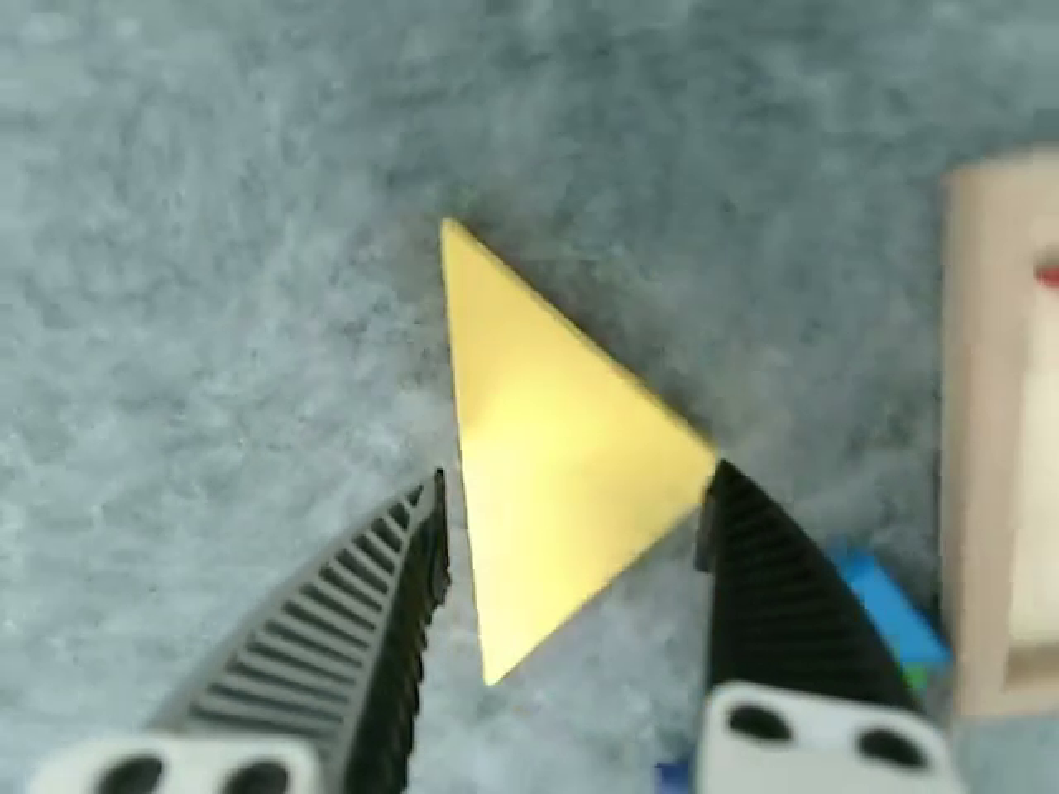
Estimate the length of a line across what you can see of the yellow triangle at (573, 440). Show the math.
Actual size ≈ 4.0 cm
Endpoints: (460, 452), (691, 429)
Apparent size = √((691 - 460)² + (452 - 429)²) = 232 px
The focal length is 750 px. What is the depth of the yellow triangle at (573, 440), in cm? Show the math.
Distance = focal length × actual size / apparent size = 750 × 4.0 / 232 = 12.9 cm
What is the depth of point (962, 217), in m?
0.121
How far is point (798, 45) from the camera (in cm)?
11.0
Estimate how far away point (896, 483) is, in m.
0.143
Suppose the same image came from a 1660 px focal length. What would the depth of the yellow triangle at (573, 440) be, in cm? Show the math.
Distance = focal length × actual size / apparent size = 1660 × 4.0 / 232 = 28.6 cm
